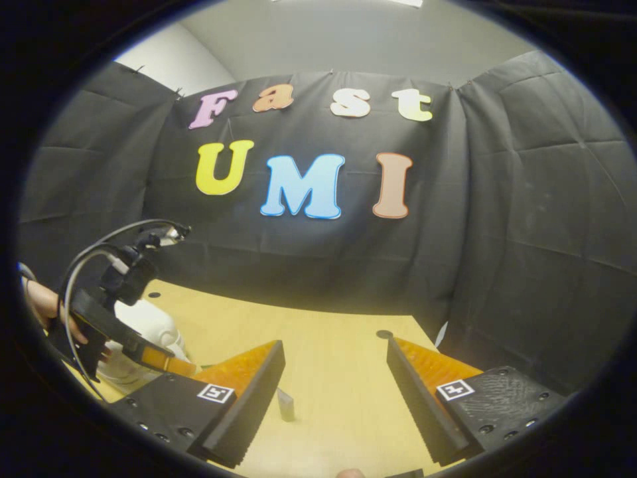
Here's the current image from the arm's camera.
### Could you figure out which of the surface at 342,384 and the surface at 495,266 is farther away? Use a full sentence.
Given the surface at 342,384 and the surface at 495,266, the farther one from the lens is the surface at 495,266.

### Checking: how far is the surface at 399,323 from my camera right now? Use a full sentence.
The surface at 399,323 is at a depth of 23.9 inches.

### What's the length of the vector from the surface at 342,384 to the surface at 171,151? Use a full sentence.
A string stretched from the surface at 342,384 to the surface at 171,151 would measure 54.7 inches.

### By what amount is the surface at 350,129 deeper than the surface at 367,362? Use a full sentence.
From the camera, the surface at 350,129 is more distant than the surface at 367,362 by 13.6 inches.

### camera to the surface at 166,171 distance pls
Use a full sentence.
The range from the camera to the surface at 166,171 is 34.9 inches.

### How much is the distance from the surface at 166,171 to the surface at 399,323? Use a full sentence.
The surface at 399,323 lies at a distance from the surface at 166,171 of about 53.8 inches.

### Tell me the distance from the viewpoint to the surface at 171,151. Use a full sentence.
The camera sees the surface at 171,151 at a depth of 34.7 inches.

